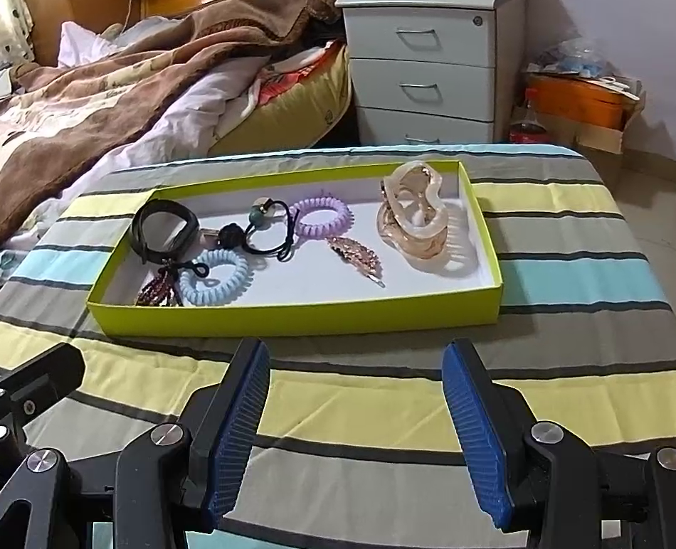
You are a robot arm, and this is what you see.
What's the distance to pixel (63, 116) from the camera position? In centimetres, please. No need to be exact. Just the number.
96
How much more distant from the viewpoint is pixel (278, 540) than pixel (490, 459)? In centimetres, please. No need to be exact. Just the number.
10
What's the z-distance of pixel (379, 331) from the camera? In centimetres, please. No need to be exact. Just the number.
27
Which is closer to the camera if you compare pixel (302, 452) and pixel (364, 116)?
pixel (302, 452)
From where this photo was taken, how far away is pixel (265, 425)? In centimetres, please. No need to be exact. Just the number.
23
